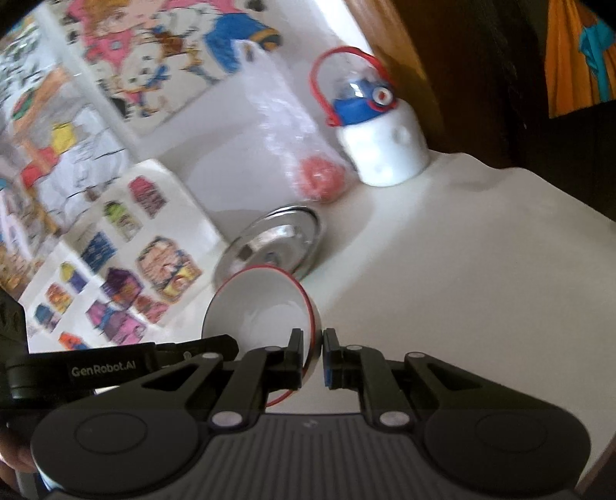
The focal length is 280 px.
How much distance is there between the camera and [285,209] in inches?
16.14

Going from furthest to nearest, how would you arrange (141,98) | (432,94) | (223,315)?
(432,94), (141,98), (223,315)

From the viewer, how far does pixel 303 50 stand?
34.9 centimetres

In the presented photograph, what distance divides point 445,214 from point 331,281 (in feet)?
0.487

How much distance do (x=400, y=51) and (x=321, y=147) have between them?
0.609ft

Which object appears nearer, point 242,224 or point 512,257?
point 512,257

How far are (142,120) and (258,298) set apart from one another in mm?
314

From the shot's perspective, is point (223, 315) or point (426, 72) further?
point (426, 72)

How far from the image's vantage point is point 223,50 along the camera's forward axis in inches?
11.76

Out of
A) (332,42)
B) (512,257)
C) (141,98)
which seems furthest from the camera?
(332,42)

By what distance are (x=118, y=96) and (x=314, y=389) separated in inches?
16.74

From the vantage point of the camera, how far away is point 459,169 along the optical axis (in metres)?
0.318

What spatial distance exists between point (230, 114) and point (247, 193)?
0.124 m

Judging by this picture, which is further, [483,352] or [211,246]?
[211,246]

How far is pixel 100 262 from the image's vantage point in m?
0.341

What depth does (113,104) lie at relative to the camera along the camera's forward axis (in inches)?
10.39

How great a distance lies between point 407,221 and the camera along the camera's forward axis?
1.024ft

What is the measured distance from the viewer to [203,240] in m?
0.408

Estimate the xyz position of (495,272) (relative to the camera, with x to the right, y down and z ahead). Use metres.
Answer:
(0.162, 0.004, 0.214)

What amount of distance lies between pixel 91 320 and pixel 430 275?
1.631 ft

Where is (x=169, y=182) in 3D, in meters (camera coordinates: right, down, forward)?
(-0.200, -0.120, 0.352)

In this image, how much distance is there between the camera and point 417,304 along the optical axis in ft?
0.785

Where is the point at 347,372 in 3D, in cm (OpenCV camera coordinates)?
(1.3, 3.8, 9.7)
